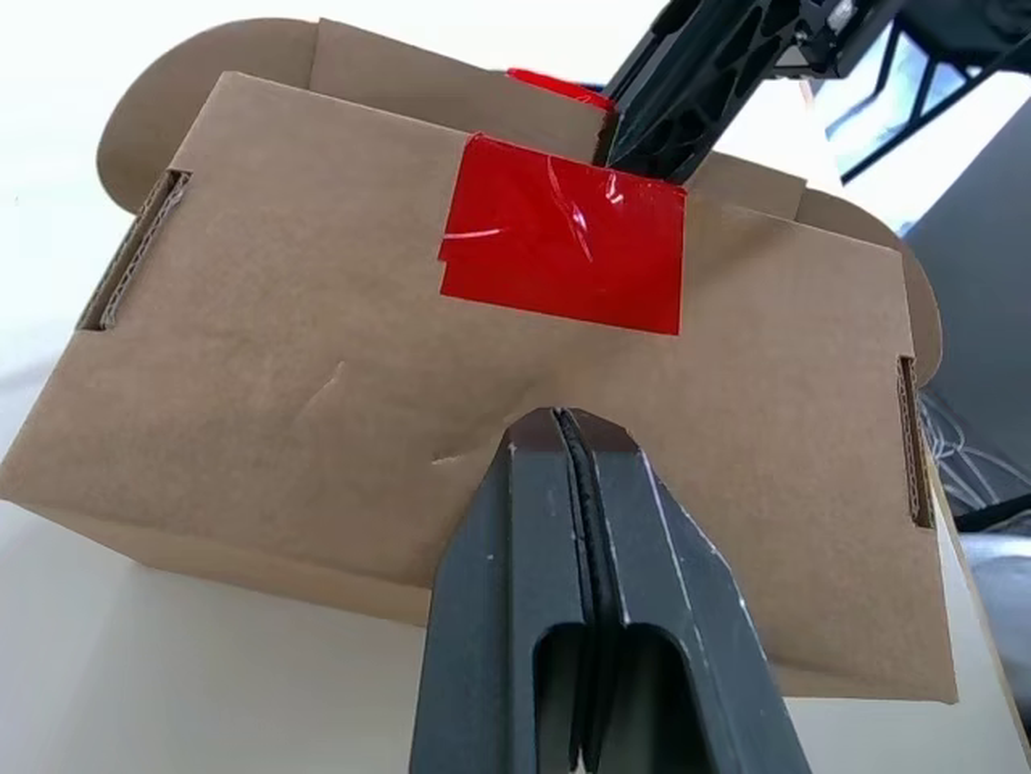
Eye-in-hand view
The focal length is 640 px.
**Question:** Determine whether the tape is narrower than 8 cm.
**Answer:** yep

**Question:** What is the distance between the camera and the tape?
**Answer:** 11.8 cm

